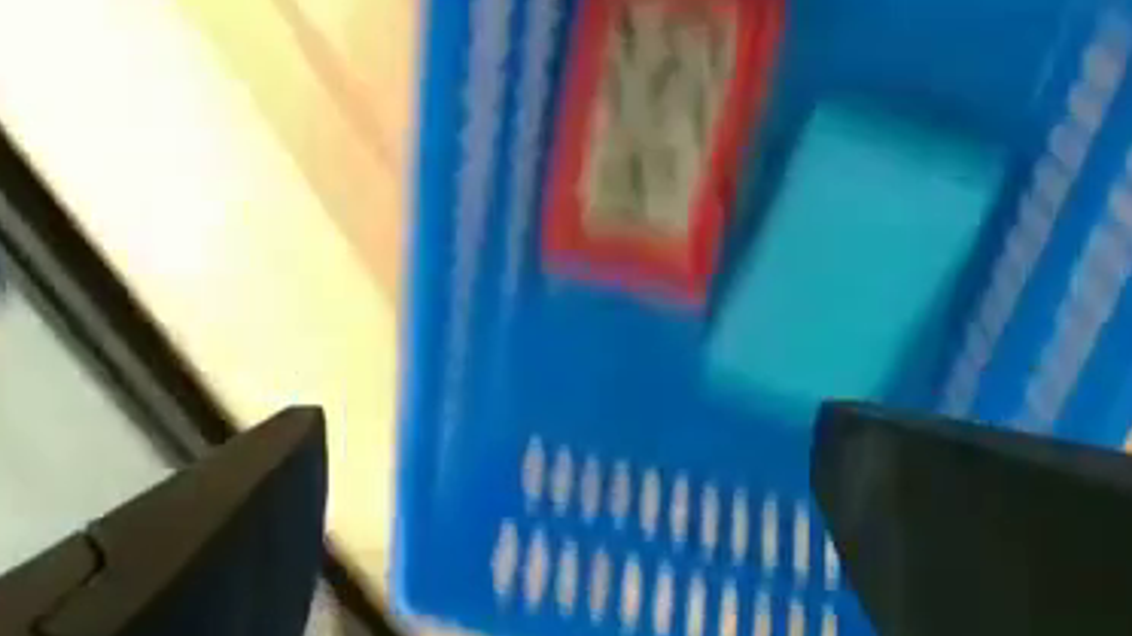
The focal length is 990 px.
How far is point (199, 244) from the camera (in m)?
0.252
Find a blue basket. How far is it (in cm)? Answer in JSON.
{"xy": [610, 527], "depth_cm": 22.6}
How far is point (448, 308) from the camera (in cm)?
17.7
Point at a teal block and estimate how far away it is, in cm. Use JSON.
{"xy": [890, 190], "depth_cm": 17.6}
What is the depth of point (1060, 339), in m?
0.161
